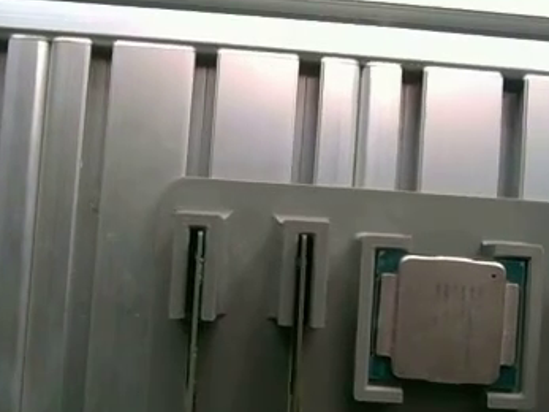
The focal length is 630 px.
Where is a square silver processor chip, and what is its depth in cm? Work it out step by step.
Location: (451, 300)
Edges: (445, 382), (452, 257)
Size in pixels = sqrt((452 - 445)^2 + (382 - 257)^2) = 125 px
Actual size ≈ 4.3 cm
Depth = focal length * actual size / size in pixels = 630 * 4.3 / 125 = 21.7 cm
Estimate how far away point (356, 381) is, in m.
0.216
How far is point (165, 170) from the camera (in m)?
0.235
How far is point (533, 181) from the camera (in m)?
0.239
